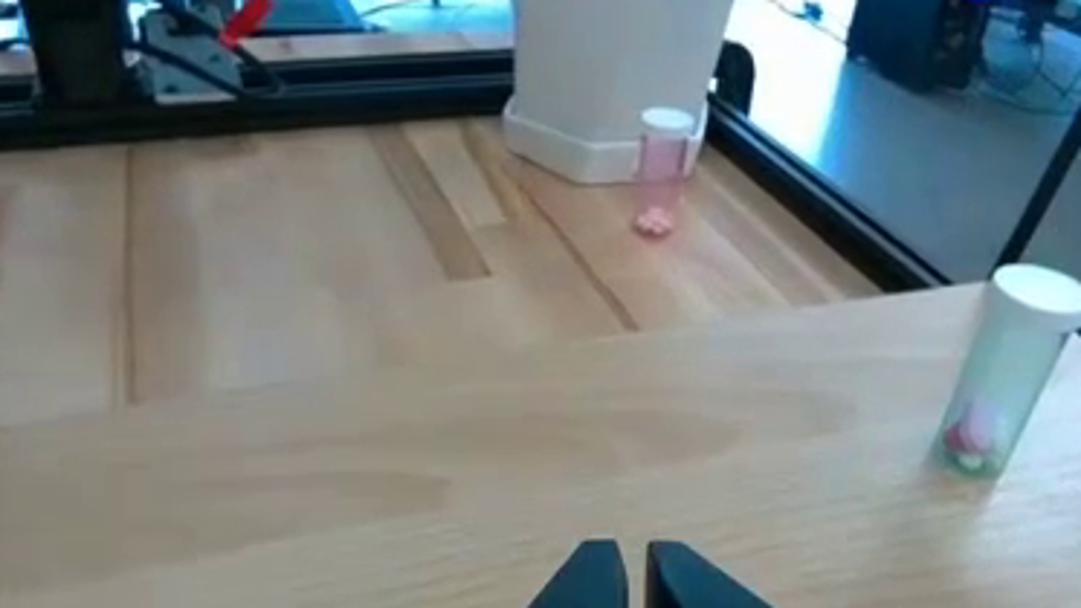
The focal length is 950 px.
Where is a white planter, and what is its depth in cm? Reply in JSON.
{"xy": [621, 44], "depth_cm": 49.7}
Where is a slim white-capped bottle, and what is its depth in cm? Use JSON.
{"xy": [1007, 369], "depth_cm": 27.1}
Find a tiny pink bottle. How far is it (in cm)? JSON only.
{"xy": [659, 169], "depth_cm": 48.4}
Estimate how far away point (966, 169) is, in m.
2.738
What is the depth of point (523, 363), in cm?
31.8
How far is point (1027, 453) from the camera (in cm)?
30.0
